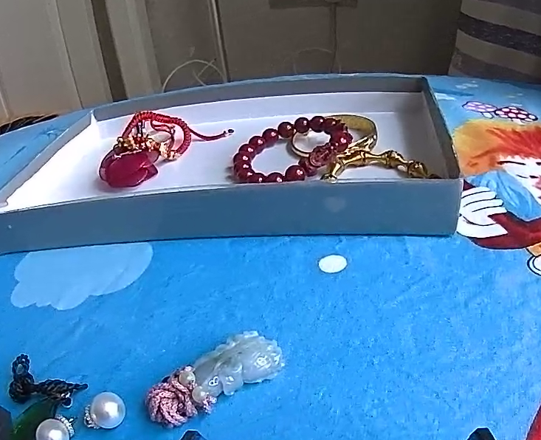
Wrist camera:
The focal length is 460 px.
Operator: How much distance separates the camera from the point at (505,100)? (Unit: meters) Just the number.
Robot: 0.370
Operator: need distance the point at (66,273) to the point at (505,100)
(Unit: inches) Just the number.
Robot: 14.9
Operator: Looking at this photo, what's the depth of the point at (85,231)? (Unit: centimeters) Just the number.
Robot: 24.9
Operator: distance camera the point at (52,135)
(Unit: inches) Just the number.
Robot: 17.2
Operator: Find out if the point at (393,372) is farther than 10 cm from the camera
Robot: Yes
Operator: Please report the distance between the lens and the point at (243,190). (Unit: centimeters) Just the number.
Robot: 21.6
